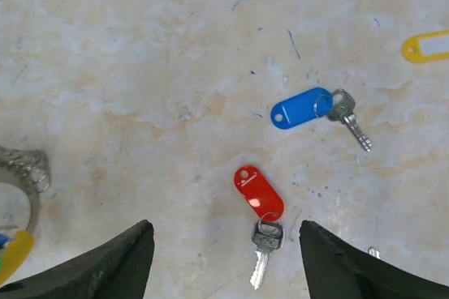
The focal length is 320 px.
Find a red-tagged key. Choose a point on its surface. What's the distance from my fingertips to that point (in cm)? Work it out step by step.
Where the fingertips would meet: pixel (229, 225), depth ≈ 14.9 cm
Red-tagged key: pixel (252, 184), depth ≈ 24.6 cm
Ahead = object depth - fingertip depth = 24.6 - 14.9 = 9.7 cm
Right of the fingertips ≈ 1.5 cm
Down from the fingertips ≈ -1.9 cm
Total distance = √(ahead² + right² + down²) = √(9.7² + 1.5² + (-1.9)²) = 10.0 cm
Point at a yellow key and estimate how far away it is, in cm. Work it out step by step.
Pixel: (433, 46)
Edge pixels: (434, 32), (439, 59)
Size in pixels = √((439 - 434)² + (59 - 32)²) = 27 px
Actual size ≈ 2.1 cm
Distance from the camera = focal length · actual size / size in pixels = 320 · 2.1 / 27 = 24.9 cm
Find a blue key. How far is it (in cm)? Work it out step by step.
Pixel: (312, 104)
Edge pixels: (272, 120), (332, 97)
Size in pixels = √((332 - 272)² + (120 - 97)²) = 64 px
Actual size ≈ 4.8 cm
Distance from the camera = focal length · actual size / size in pixels = 320 · 4.8 / 64 = 24.0 cm
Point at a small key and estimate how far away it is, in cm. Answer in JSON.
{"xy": [340, 113], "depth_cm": 24.4}
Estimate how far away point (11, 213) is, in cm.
26.1
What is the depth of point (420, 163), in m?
0.24
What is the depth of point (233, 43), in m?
0.25
